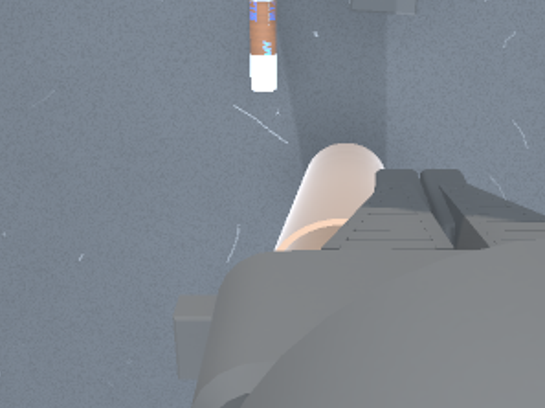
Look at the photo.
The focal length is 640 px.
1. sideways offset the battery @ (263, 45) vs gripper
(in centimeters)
5.0 centimeters to the left
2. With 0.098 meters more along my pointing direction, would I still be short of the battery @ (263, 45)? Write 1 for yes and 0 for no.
1
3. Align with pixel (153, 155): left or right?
Left
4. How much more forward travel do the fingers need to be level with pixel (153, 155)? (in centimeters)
About 22.8 centimeters
